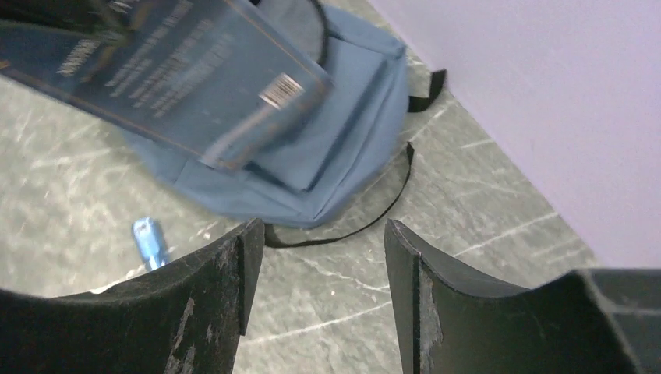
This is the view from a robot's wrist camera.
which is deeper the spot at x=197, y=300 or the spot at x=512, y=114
The spot at x=512, y=114

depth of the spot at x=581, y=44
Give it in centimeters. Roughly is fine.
About 38 cm

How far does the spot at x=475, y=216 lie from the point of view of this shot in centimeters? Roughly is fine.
About 50 cm

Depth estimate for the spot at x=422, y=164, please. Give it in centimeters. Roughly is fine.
About 52 cm

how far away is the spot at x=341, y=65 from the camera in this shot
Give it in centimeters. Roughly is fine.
About 47 cm

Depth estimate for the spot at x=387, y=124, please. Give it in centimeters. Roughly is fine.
About 45 cm

